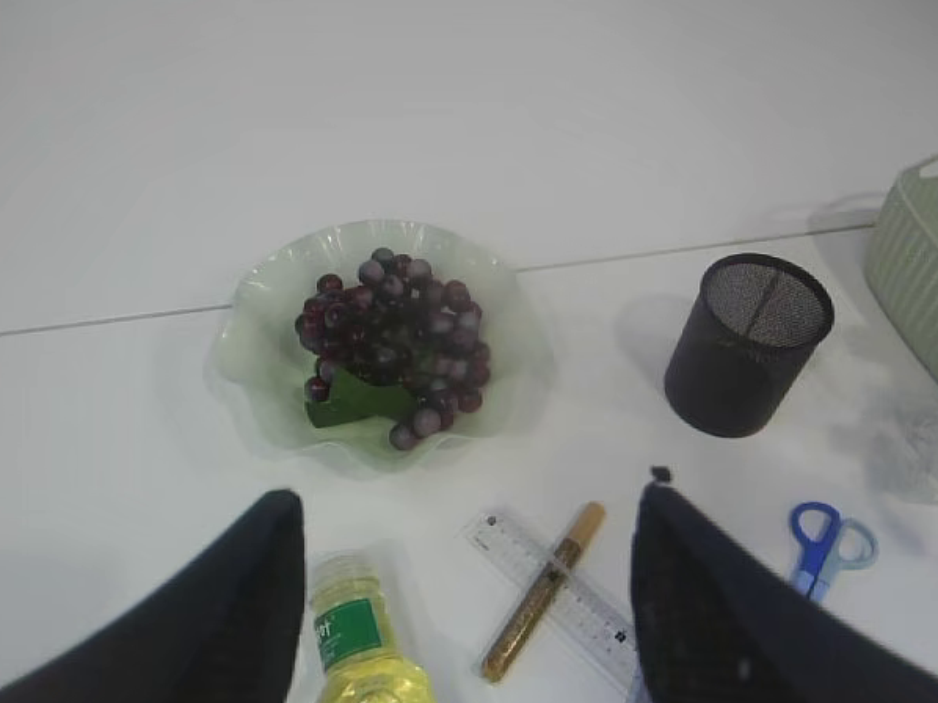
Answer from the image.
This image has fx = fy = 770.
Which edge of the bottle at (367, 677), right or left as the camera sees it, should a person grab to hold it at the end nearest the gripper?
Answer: right
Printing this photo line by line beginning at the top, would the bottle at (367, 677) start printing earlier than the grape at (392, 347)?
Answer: no
